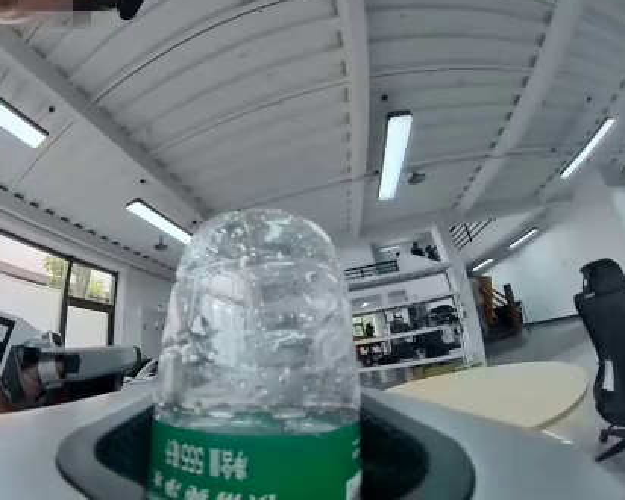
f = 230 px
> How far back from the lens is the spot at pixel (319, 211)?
342 cm.
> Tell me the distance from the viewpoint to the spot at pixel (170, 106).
144 cm.
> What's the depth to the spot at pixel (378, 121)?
210 cm.
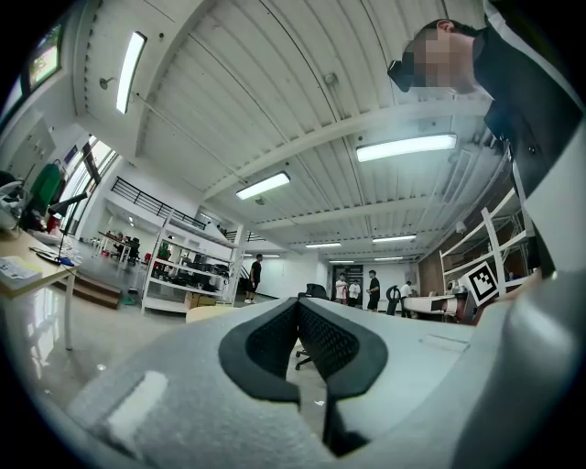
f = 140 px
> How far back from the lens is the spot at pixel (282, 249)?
573 cm.
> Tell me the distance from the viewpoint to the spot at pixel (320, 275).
557 cm.
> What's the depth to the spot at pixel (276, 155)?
181 cm.
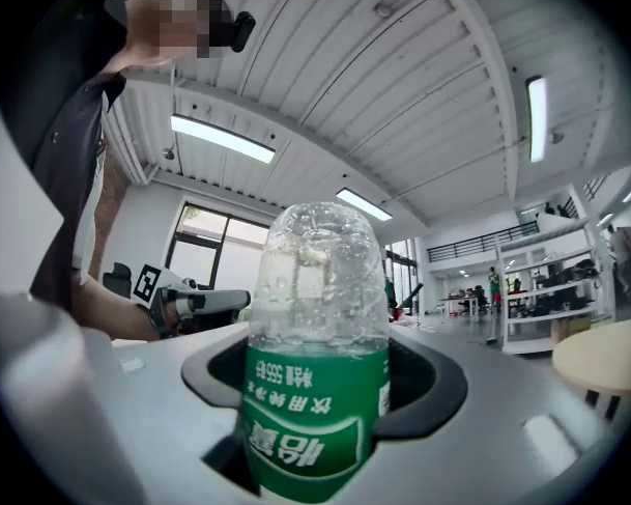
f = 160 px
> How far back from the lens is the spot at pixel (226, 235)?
289 cm.
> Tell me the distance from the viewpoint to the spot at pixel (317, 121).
139 cm.
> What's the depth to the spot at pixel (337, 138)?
158 cm.
